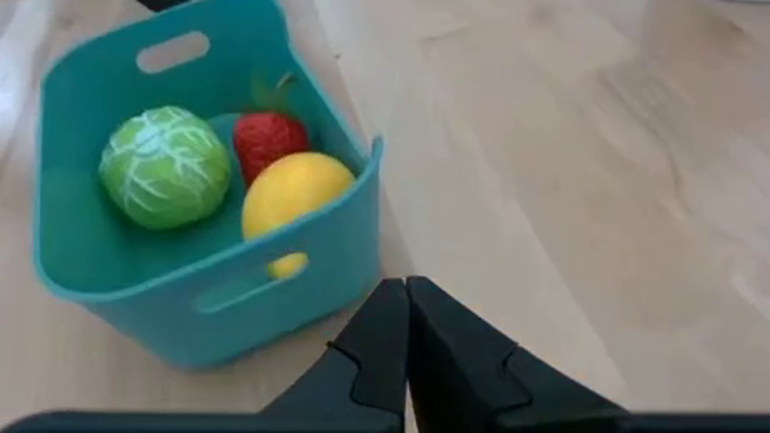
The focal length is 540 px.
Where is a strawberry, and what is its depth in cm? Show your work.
Pixel: (268, 131)
Edges: (233, 138), (298, 121)
Span in pixels = √((298 − 233)² + (138 − 121)²) = 67 px
Physical span ≈ 2.7 cm
Depth = focal length × physical span / span in pixels = 540 × 2.7 / 67 = 21.8 cm
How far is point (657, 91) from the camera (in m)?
0.239
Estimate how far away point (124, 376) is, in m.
0.190
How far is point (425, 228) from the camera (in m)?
0.211
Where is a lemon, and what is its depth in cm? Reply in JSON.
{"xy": [308, 178], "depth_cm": 17.8}
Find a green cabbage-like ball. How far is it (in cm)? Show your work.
Pixel: (164, 168)
Edges: (110, 197), (219, 142)
Span in pixels = √((219 − 110)² + (197 − 142)²) = 122 px
Physical span ≈ 4.6 cm
Depth = focal length × physical span / span in pixels = 540 × 4.6 / 122 = 20.4 cm
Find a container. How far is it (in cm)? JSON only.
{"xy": [177, 286], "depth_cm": 14.0}
